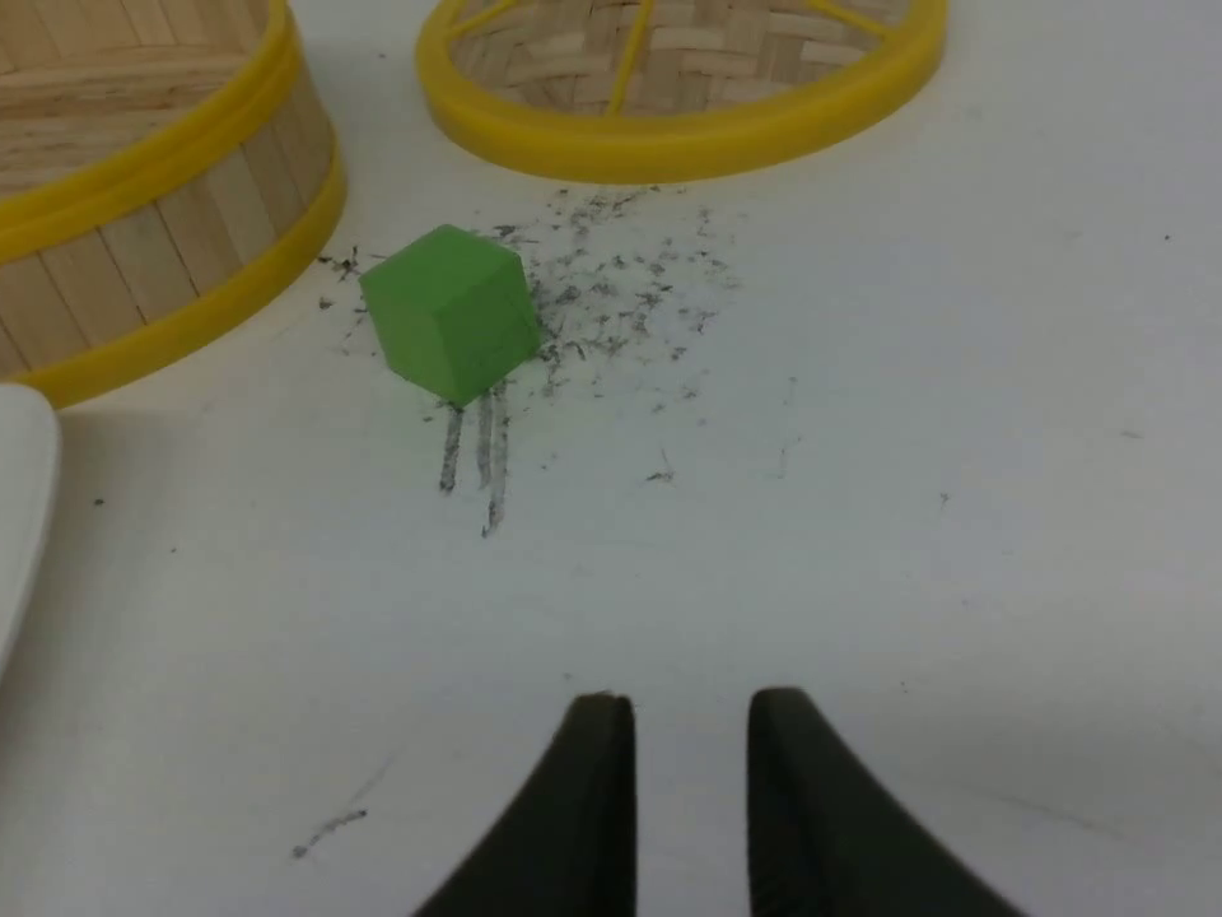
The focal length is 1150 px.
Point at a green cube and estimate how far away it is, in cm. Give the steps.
Position in the image: (447, 291)
Endpoints: (411, 243), (498, 381)
Size in pixels = sqrt((498 - 411)^2 + (381 - 243)^2) = 163 px
Actual size: about 4.7 cm
Distance from the camera = focal length * actual size / size in pixels = 1150 * 4.7 / 163 = 33.2 cm
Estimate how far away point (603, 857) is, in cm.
8.6
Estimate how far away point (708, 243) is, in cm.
38.0
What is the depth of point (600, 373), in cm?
33.7
